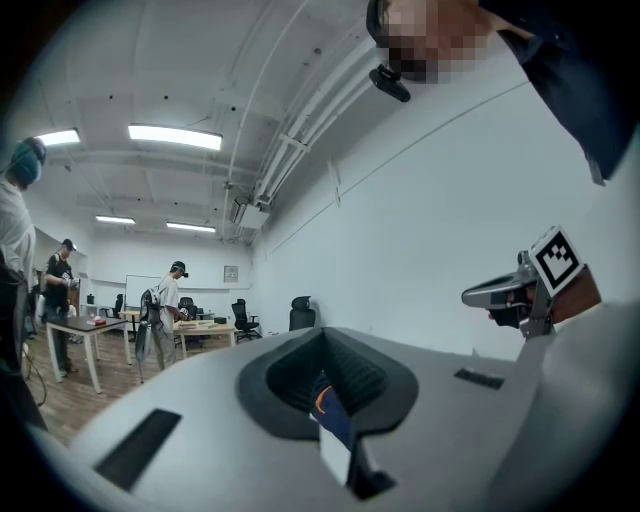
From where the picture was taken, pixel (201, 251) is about 4.02 meters away.
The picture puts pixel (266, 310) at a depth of 3.38 meters.
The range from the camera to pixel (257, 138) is 2.01 meters.
